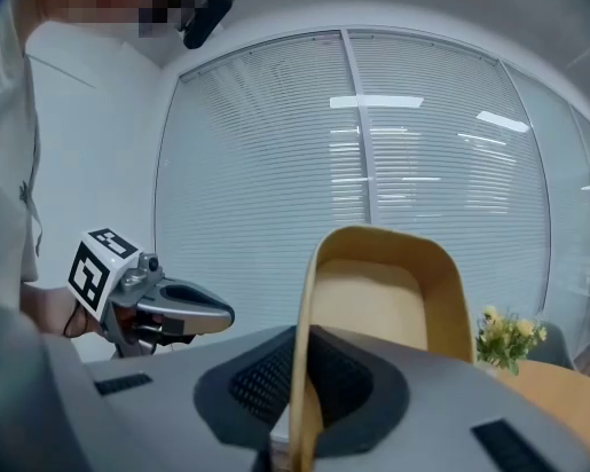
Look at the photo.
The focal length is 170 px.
What distance separates the point at (274, 212) from the point at (219, 185), in cm? 28.9
which of the point at (155, 292) and the point at (168, 112) does the camera see from farther away point at (168, 112)
Looking at this photo, what's the depth of the point at (219, 185), in cm? 71.7
What is the Euclidean distance between the point at (168, 112) and the point at (348, 167), in cm? 111.2
What's the camera depth reading for the point at (348, 167), in cm? 62.0
